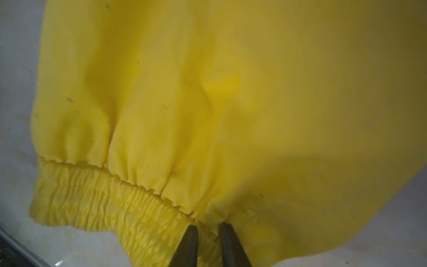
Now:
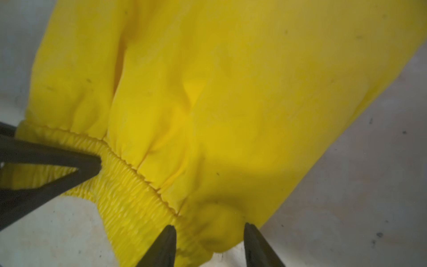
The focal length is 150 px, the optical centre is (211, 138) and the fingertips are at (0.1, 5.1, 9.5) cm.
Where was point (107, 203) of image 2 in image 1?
[132, 237]
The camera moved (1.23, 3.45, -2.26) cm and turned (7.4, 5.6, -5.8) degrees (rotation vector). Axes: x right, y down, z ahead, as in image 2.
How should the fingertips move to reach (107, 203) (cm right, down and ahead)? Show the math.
In image 1: (132, 237)
Lens distortion: small
Corrected for the turn = (132, 237) rotated by (-7.4, -5.6, 5.8) degrees = (90, 265)
Disparity in y = 265 - 203 = 62 px
Pixels from centre = 265 - 138 = 127 px
Depth = (focal length · move down - pixels from centre · move ahead) / disparity = (150 · 3.45 - 127 · (-2.26)) / 62 = (517.5 - (-287.02)) / 62 = 804.52 / 62 = 13.0 cm
Right of the camera ≈ -9.0 cm
Down from the camera ≈ 5.3 cm
Offset = (right, down, depth) - fingertips = (-9.0, 5.3, 13.0) - (0.1, 5.1, 9.5) = (-9.1, 0.2, 3.5) cm
Between the fingers? no
